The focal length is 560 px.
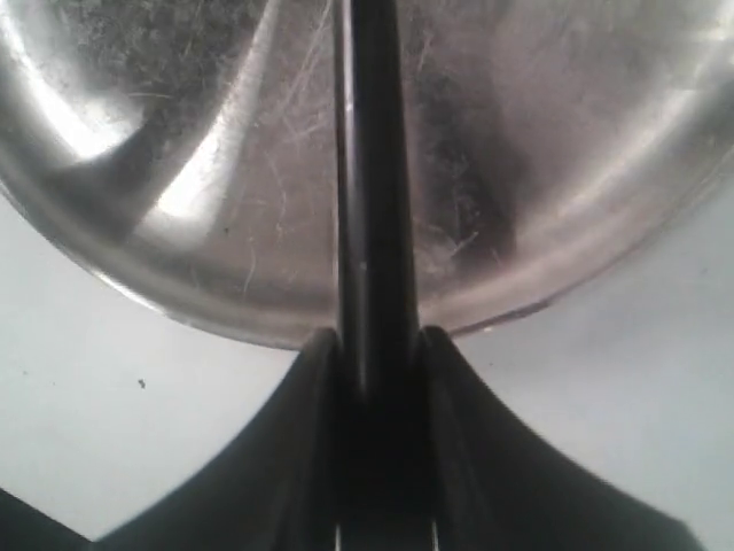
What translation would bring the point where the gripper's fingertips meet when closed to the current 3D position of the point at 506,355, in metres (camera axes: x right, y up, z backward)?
(0.041, 0.002, -0.052)

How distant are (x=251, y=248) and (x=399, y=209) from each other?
84 millimetres

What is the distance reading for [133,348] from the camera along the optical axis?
7.87 inches

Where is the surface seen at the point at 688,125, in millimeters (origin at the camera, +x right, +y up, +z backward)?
(84, 32, -149)

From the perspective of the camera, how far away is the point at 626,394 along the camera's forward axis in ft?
0.549

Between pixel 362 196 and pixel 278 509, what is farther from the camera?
pixel 362 196

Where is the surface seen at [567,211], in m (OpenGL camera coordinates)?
(0.056, 0.011, -0.158)

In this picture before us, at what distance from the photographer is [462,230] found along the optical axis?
0.540 feet

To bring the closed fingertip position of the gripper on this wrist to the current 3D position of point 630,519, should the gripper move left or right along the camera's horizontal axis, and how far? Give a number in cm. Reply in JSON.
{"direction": "right", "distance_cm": 2.6}

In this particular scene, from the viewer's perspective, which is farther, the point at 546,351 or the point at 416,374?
the point at 546,351

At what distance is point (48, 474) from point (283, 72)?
0.177 m

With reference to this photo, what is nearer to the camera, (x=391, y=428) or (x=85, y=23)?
(x=391, y=428)

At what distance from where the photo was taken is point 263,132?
0.560ft

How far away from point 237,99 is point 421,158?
0.191 ft

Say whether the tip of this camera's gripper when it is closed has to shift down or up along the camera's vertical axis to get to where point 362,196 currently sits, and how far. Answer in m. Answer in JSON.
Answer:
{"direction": "up", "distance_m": 0.043}

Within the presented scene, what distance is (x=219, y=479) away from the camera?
75 millimetres

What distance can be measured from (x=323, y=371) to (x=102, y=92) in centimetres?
12.7

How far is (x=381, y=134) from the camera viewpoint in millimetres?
104

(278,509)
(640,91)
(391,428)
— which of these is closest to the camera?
(278,509)

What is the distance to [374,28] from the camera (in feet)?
0.348

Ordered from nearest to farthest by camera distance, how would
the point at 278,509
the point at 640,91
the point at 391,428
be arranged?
the point at 278,509, the point at 391,428, the point at 640,91

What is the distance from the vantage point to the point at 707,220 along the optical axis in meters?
0.155

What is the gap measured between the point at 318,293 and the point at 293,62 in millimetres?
69

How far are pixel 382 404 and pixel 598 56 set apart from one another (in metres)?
0.110

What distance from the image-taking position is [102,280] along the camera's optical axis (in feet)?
0.619

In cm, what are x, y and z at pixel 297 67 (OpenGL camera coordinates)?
(-2.0, 5.3, -16.6)

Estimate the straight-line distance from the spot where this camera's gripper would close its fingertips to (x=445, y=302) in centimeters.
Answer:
5.6
